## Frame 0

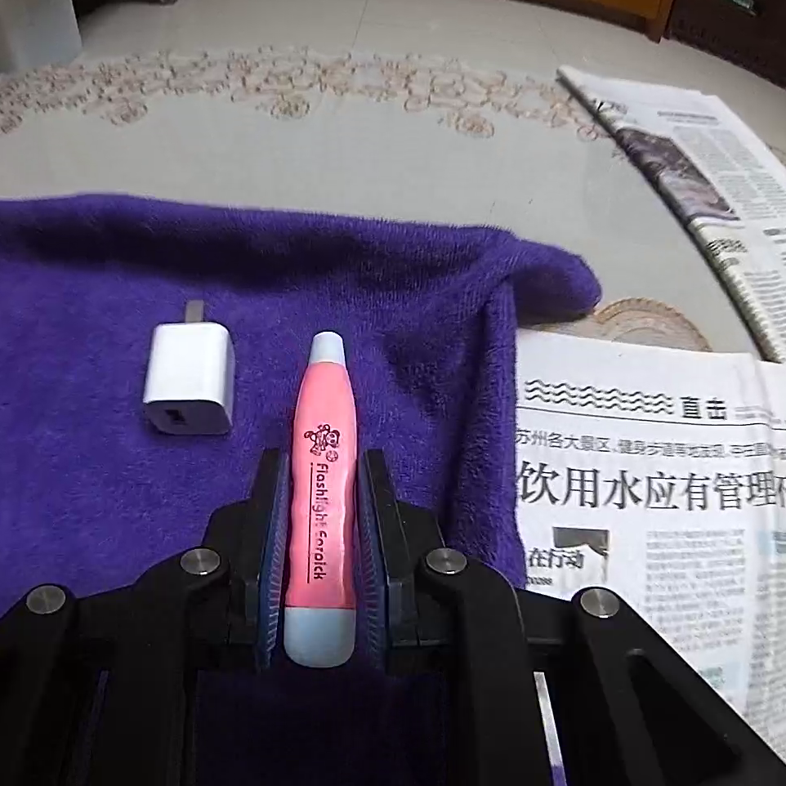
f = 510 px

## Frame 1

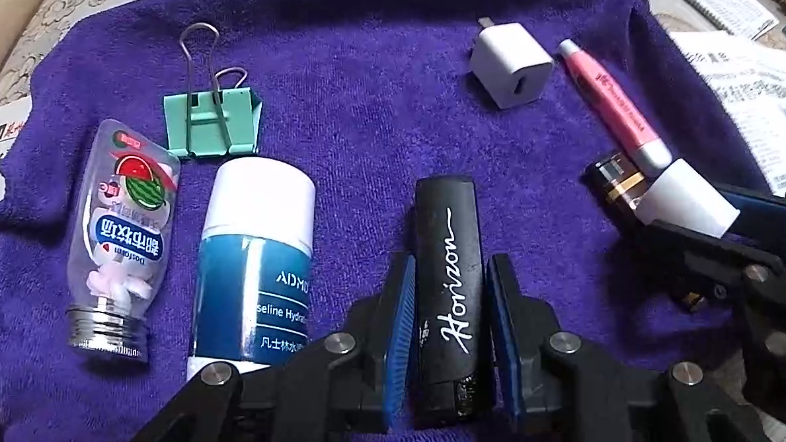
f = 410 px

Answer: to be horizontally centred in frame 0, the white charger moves right.
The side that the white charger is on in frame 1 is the right.
